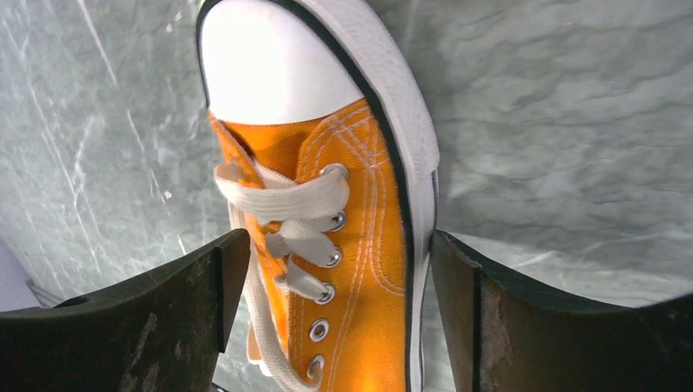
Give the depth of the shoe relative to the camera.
4.5 inches
